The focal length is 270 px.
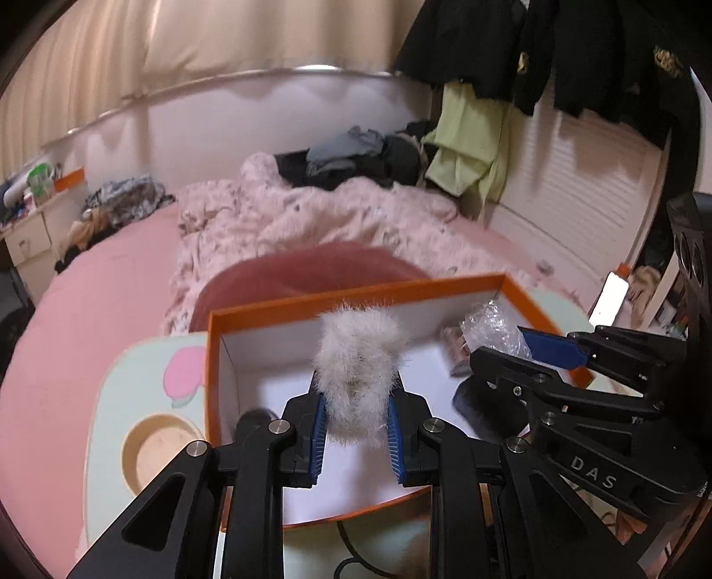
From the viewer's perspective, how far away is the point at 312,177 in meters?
0.872

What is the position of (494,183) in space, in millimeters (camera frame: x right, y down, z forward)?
(522, -442, 857)

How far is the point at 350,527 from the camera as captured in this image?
123 millimetres

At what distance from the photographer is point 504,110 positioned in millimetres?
697

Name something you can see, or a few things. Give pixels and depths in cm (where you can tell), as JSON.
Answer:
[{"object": "white fluffy ball", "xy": [358, 356]}, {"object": "orange box", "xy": [356, 292], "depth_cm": 18.7}]

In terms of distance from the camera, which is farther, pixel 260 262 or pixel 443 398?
pixel 260 262

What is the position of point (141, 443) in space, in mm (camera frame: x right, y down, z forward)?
(-168, 112, 146)

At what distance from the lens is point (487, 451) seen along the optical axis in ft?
0.217

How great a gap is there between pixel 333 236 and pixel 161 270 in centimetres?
49.0

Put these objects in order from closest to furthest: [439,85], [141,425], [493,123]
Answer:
1. [141,425]
2. [493,123]
3. [439,85]

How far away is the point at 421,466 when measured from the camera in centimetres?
6.3

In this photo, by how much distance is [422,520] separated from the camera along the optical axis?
12.6cm

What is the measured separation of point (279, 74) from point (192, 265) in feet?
3.053

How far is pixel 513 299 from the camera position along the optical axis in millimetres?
210

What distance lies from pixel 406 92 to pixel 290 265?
1255 millimetres

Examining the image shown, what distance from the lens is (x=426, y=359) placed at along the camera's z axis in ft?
0.730

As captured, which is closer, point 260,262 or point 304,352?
point 304,352

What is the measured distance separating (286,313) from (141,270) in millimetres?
724
